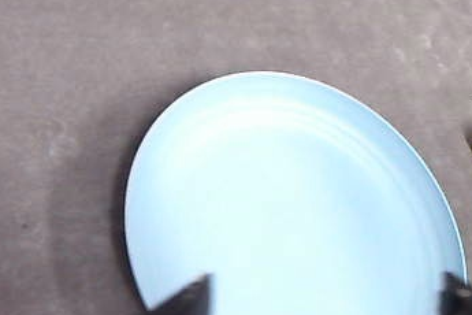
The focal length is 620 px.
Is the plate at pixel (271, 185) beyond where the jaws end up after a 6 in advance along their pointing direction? Yes.
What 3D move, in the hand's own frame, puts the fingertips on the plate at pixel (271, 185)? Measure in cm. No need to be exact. It's 3 cm to the left, 6 cm down and 21 cm forward.
